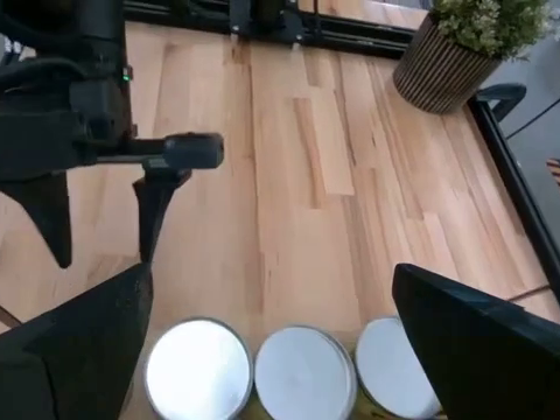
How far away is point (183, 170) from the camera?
24.0cm

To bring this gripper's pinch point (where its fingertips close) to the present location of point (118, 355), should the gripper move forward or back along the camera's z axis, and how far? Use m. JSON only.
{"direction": "back", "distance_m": 0.031}

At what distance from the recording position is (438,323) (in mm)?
91

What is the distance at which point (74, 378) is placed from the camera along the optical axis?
0.200ft

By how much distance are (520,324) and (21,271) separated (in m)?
0.417

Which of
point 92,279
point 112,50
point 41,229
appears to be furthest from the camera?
point 92,279

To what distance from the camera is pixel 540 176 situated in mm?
2022

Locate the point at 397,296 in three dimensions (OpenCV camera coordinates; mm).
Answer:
(33, 25, 111)

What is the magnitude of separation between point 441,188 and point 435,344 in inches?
20.48

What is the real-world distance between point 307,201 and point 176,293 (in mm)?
205

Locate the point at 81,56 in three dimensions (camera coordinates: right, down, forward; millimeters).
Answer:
(-118, -91, 213)

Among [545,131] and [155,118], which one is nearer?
[155,118]

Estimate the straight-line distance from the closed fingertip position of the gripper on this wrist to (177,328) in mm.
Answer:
157

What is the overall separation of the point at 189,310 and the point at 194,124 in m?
0.260

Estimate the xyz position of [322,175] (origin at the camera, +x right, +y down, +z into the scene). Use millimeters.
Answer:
(56, -47, 524)

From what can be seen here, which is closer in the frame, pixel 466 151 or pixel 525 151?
pixel 466 151

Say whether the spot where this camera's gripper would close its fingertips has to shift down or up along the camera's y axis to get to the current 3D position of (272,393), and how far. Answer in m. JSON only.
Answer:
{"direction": "down", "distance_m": 0.095}

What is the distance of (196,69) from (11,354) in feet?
1.890

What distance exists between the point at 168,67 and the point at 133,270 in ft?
1.754

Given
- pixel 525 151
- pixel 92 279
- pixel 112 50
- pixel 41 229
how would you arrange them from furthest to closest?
1. pixel 525 151
2. pixel 92 279
3. pixel 41 229
4. pixel 112 50

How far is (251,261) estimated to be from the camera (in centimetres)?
42.9

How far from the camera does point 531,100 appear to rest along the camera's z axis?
239.2 cm

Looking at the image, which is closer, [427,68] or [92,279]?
[92,279]

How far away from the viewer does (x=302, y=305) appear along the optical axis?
42.0cm

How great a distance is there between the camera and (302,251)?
45.4cm

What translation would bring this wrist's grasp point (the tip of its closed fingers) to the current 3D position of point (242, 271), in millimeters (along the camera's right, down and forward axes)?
(-43, 49, 311)

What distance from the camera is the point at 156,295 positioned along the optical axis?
380 millimetres
